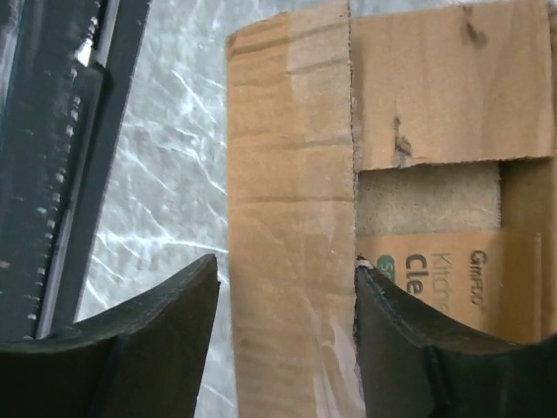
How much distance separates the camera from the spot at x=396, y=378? 0.077 m or so.
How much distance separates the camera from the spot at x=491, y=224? 0.160 m or so.
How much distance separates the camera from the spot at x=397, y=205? 0.169 m or so.
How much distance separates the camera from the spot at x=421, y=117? 0.134 m or so.
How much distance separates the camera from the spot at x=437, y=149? 0.132 m or so.
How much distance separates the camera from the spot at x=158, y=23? 0.296 m or so.
